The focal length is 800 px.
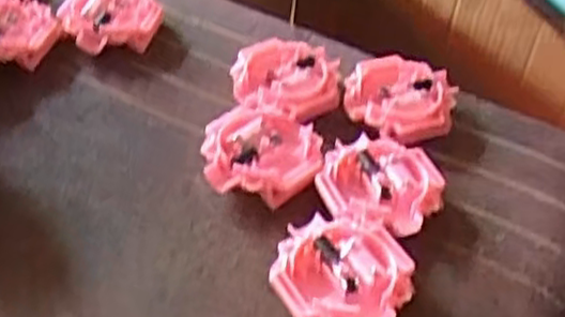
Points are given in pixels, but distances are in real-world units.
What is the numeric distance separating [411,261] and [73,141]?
0.548 ft

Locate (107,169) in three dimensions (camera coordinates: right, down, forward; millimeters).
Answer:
(-79, 5, 361)

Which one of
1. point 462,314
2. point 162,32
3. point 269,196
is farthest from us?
point 162,32

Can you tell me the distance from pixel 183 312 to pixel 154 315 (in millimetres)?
11

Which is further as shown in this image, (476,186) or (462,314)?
(476,186)

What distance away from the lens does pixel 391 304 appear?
30.2 centimetres

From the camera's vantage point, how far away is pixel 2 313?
303 millimetres

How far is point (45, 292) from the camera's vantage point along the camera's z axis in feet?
1.020

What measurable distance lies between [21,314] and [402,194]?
162mm

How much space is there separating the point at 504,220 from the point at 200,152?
5.43 inches

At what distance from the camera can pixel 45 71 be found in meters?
0.407

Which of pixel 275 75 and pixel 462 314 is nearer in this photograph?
pixel 462 314

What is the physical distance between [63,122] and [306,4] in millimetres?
566

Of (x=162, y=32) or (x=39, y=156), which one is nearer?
(x=39, y=156)

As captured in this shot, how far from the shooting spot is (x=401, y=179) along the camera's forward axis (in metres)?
0.345

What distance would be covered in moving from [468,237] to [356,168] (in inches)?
2.20

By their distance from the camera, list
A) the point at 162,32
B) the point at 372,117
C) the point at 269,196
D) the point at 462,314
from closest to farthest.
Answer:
the point at 462,314
the point at 269,196
the point at 372,117
the point at 162,32

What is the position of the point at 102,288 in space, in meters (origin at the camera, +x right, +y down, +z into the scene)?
(-0.071, 0.051, 0.314)

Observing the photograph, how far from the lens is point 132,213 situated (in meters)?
0.344

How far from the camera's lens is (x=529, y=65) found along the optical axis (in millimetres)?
931

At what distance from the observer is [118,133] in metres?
0.380

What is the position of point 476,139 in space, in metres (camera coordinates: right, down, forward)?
(0.094, -0.009, 0.387)

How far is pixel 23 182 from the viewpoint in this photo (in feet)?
1.158
